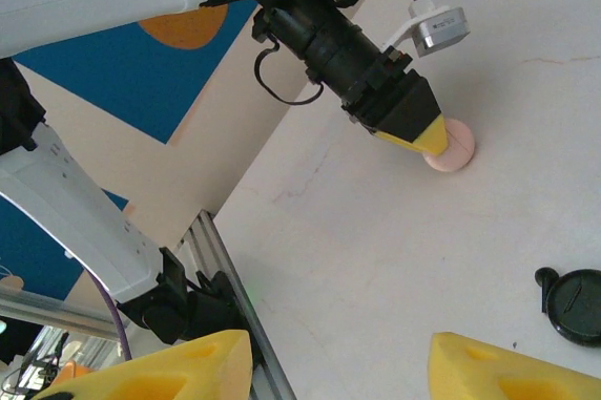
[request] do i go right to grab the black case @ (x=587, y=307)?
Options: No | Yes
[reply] Yes
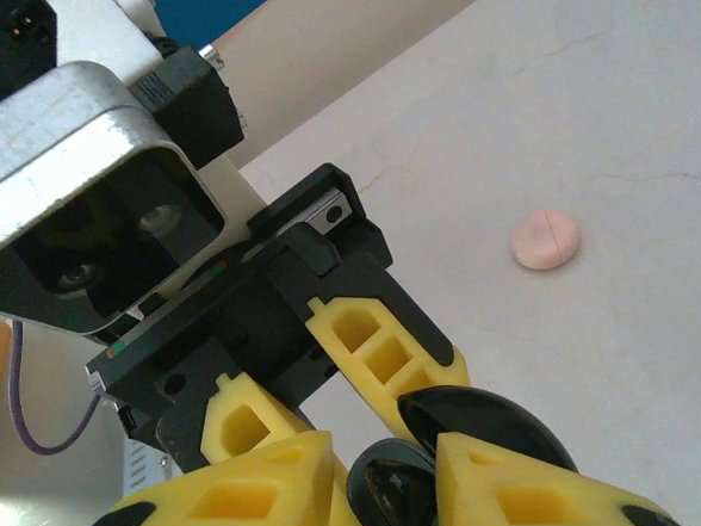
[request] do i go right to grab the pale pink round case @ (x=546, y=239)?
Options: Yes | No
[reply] Yes
